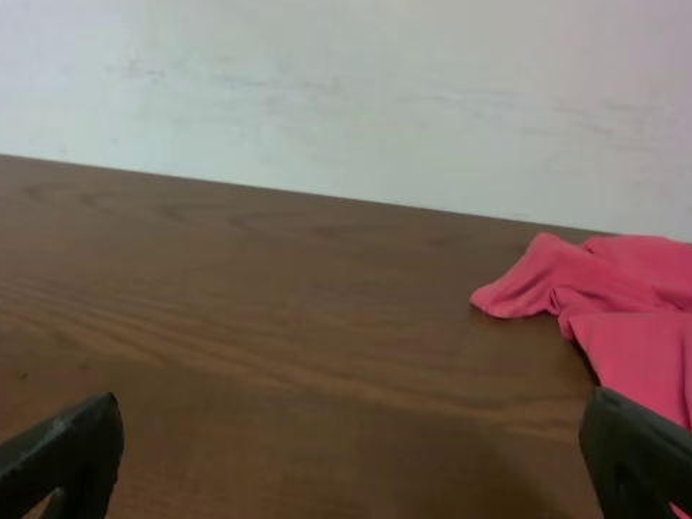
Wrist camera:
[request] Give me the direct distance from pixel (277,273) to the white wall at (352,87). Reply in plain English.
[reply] Roughly 25.1cm in a straight line.
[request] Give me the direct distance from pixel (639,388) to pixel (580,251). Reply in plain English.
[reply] Roughly 15.1cm in a straight line.
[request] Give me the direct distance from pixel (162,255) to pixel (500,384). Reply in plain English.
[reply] Roughly 34.2cm in a straight line.
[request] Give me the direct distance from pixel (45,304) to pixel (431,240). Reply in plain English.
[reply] Roughly 38.6cm in a straight line.
